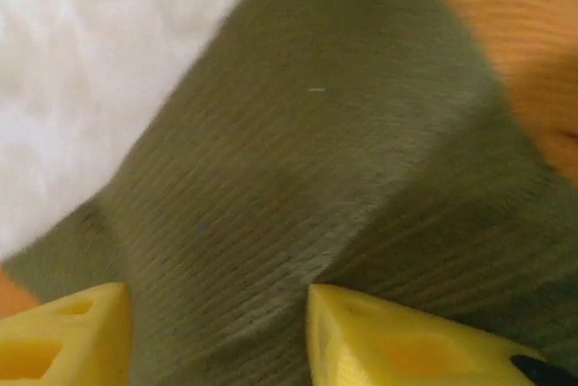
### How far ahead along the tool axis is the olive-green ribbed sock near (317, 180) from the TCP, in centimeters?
0.7 cm

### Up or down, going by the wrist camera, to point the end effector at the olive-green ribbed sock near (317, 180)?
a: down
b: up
b

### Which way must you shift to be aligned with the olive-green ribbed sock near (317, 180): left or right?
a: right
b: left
a

